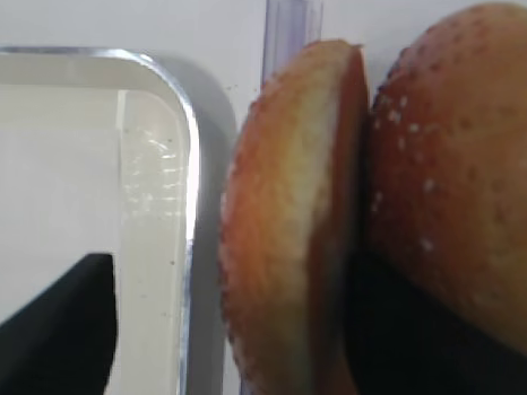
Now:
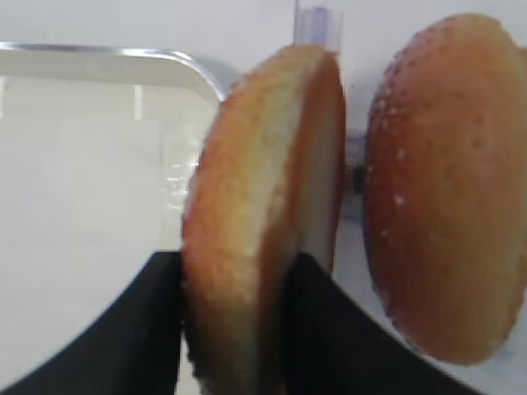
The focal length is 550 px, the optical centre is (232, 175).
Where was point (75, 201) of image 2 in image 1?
[22, 221]
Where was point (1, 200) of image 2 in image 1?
out of view
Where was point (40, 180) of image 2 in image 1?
out of view
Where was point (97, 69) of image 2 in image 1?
[41, 70]
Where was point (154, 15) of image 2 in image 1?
[107, 6]
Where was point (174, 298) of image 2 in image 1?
on the gripper
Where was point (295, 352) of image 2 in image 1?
on the gripper
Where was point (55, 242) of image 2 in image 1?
[1, 267]
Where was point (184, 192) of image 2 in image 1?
[146, 209]
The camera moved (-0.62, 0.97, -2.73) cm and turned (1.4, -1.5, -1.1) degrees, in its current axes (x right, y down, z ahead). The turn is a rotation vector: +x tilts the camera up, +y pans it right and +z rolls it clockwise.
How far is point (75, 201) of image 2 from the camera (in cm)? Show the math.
Match in image 1: (22, 221)
Lens distortion: small
Corrected for the turn = (22, 221) rotated by (-1.4, 1.5, 1.1) degrees = (37, 230)
Shift in x = 37 - 75 = -38 px
Pixels from centre = 37 - 232 = -195 px
Depth = (focal length × move right - pixels from centre × move ahead) / shift = (550 × (-0.62) - (-195) × (-2.73)) / (-38) = (-341 - 532.35) / (-38) = -873.35 / (-38) = 23.0 cm
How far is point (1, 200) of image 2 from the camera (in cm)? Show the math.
Match in image 1: out of view, so can't triangulate
Depth by eye ≈ 24.6 cm
